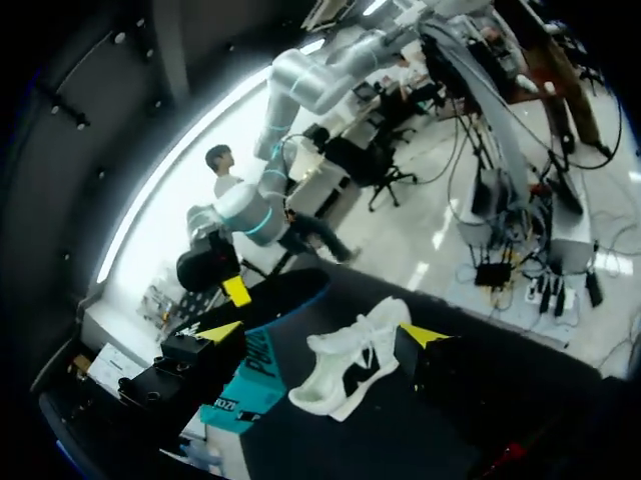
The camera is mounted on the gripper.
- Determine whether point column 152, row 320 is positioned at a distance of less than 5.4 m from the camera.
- yes
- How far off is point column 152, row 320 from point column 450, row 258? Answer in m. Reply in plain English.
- Looks like 4.16 m.
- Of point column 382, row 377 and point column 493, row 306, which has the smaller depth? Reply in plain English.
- It's point column 382, row 377.
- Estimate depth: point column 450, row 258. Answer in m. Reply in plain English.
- Looks like 1.21 m.
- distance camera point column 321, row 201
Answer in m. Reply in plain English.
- About 3.65 m from the camera.
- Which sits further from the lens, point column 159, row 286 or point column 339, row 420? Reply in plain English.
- Point column 159, row 286 is further.
